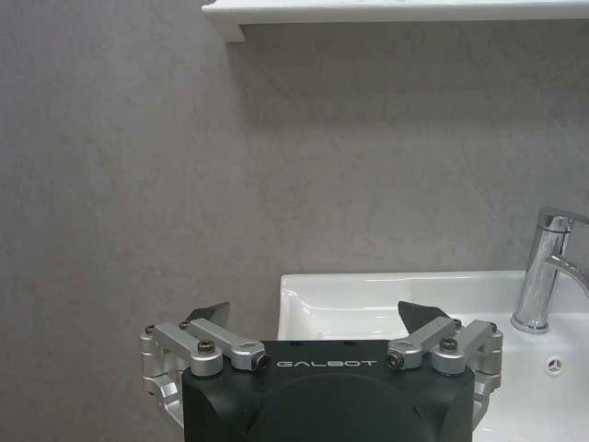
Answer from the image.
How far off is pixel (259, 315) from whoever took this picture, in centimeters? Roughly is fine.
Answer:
65 cm.
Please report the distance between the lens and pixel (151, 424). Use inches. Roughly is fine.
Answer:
28 in.
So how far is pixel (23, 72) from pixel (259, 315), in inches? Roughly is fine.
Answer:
21 in.
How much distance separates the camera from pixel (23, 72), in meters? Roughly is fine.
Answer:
0.55 m.
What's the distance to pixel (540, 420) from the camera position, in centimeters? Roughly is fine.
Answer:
52 cm.
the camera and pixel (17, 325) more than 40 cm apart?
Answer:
Yes.
